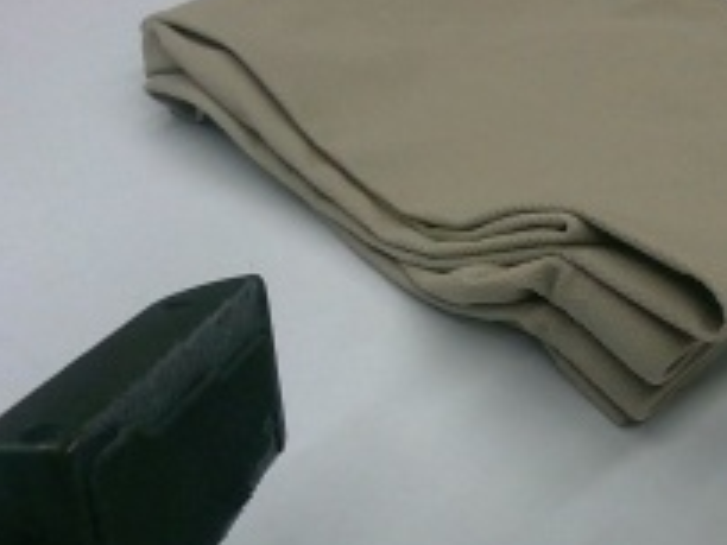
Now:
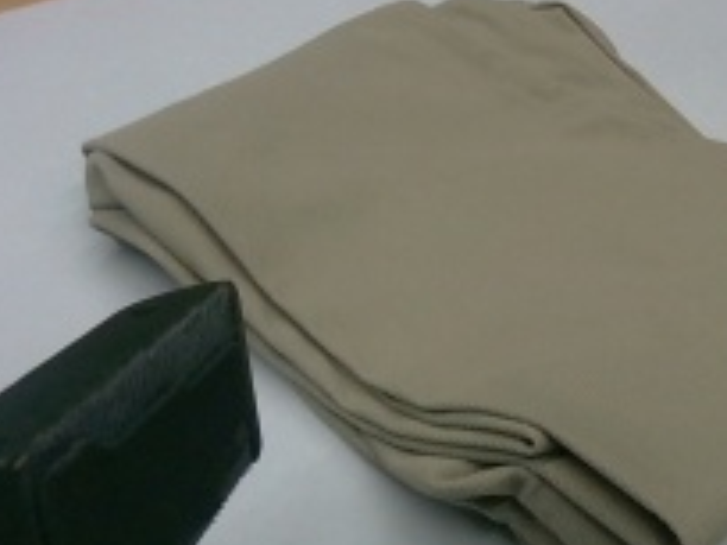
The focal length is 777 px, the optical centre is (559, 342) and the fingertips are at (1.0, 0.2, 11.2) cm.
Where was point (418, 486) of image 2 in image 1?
[452, 299]
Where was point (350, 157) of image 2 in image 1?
[399, 30]
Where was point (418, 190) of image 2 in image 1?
[465, 59]
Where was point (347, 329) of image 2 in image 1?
[387, 169]
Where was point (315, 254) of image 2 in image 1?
[360, 108]
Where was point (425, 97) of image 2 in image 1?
out of view
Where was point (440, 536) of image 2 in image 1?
[472, 355]
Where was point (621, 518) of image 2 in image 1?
[657, 292]
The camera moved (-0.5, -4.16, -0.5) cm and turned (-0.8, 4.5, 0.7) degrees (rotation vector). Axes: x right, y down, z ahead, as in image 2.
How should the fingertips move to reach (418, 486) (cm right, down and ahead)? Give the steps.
In image 1: (452, 299)
Lens distortion: small
With the camera's turn undone = (452, 299) rotated by (0.8, -4.5, -0.7) degrees = (388, 289)
Parallax in y = 289 − 486 = -197 px
Pixels from centre = 289 − 342 = -53 px
Depth = (focal length × move down − pixels from centre × move ahead) / parallax = (777 × (-4.16) − (-53) × (-0.5)) / (-197) = (-3232.32 − 26.5) / (-197) = -3258.82 / (-197) = 16.5 cm
Right of the camera = (x − centre x) × depth / focal length = (418 − 559) × 16.5 / 777 = -3.0 cm
Down from the camera = (y − centre y) × depth / focal length = (486 − 342) × 16.5 / 777 = 3.1 cm
Offset = (right, down, depth) − fingertips = (-3.0, 3.1, 16.5) − (1.0, 0.2, 11.2) = (-4.0, 2.9, 5.3) cm
Between the fingers? no
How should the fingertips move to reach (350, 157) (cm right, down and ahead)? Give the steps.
In image 1: (399, 30)
Lens distortion: small
With the camera's turn undone = (399, 30) rotated by (0.8, -4.5, -0.7) degrees = (329, 13)
Parallax in y = 13 − 157 = -144 px
Pixels from centre = 13 − 342 = -329 px
Depth = (focal length × move down − pixels from centre × move ahead) / parallax = (777 × (-4.16) − (-329) × (-0.5)) / (-144) = (-3232.32 − 164.5) / (-144) = -3396.82 / (-144) = 23.6 cm
Right of the camera = (x − centre x) × depth / focal length = (350 − 559) × 23.6 / 777 = -6.3 cm
Down from the camera = (y − centre y) × depth / focal length = (157 − 342) × 23.6 / 777 = -5.6 cm
Offset = (right, down, depth) − fingertips = (-6.3, -5.6, 23.6) − (1.0, 0.2, 11.2) = (-7.3, -5.8, 12.4) cm
Between the fingers? no
